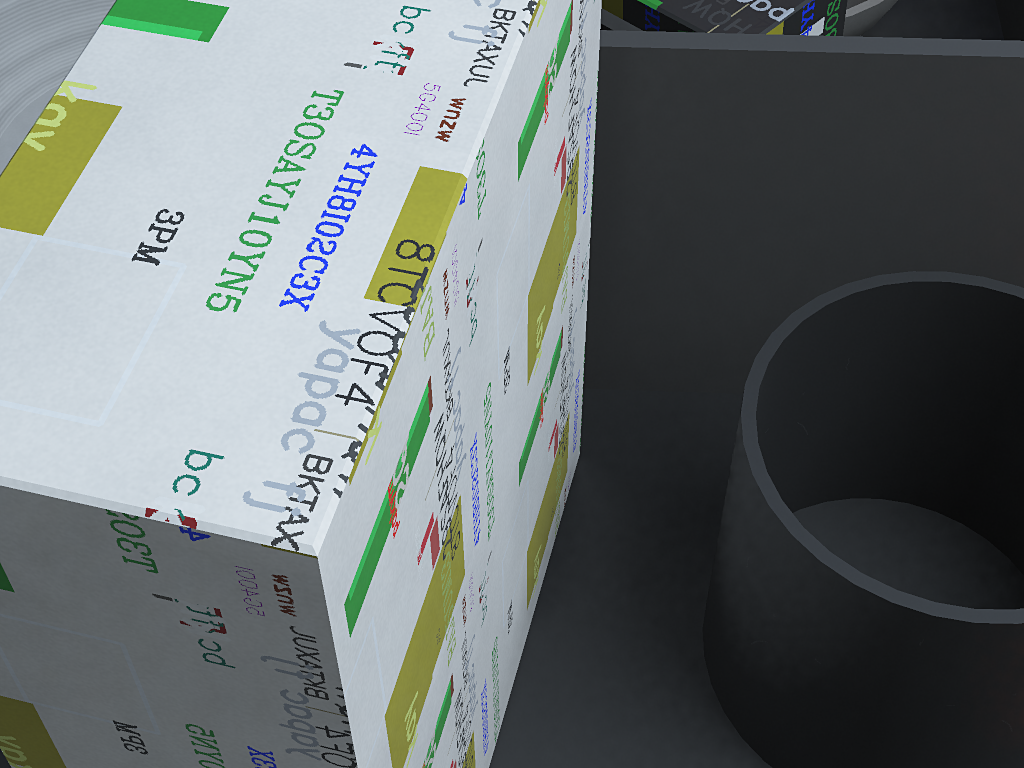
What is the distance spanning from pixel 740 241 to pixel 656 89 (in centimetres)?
5.3

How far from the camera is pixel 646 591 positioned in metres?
0.395

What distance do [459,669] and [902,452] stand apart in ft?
0.485

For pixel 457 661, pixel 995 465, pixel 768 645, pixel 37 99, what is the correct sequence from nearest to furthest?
pixel 457 661 → pixel 768 645 → pixel 995 465 → pixel 37 99

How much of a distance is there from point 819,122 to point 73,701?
211mm

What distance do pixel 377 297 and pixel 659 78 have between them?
0.534ft

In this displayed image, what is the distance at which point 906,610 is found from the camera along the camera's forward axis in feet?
0.958

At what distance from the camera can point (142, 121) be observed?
0.738ft

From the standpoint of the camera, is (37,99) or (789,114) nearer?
(789,114)

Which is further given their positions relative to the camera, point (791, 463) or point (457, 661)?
point (791, 463)

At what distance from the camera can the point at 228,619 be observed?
0.198 meters

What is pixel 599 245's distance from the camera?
39.1cm

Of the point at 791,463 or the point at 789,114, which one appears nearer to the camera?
the point at 789,114

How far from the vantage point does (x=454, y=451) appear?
24.8 cm

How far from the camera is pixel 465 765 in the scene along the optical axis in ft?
1.074

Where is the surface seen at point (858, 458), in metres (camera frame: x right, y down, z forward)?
(0.087, 0.019, 0.393)

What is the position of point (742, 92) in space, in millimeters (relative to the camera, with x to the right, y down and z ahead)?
(51, -65, 350)

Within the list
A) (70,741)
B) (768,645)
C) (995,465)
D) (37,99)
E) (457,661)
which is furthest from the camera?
(37,99)

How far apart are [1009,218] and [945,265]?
0.021m

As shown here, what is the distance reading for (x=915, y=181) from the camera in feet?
1.209

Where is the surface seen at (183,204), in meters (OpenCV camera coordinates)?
(-0.045, -0.025, 0.214)

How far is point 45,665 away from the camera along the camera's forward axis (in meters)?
0.225

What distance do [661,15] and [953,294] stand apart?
0.116 metres
